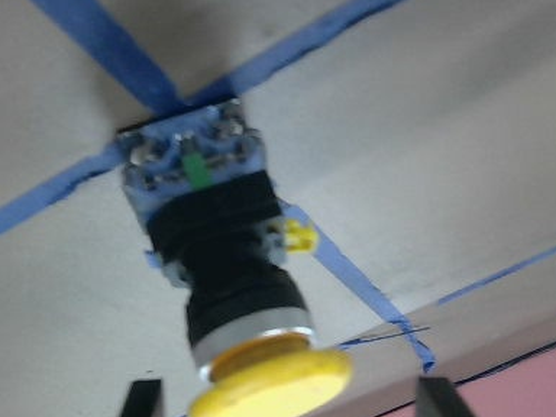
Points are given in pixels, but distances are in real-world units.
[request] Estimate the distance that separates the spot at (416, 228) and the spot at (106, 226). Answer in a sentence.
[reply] The distance from the spot at (416, 228) to the spot at (106, 226) is 13.1 centimetres.
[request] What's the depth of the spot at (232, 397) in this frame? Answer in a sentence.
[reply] In this image, the depth of the spot at (232, 397) is roughly 13.4 centimetres.
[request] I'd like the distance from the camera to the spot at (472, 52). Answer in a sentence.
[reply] Looking through the camera, the spot at (472, 52) is about 19.0 centimetres away.
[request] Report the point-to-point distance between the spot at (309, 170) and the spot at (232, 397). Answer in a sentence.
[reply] Taking depth into account, the spot at (309, 170) and the spot at (232, 397) are 9.6 centimetres apart.
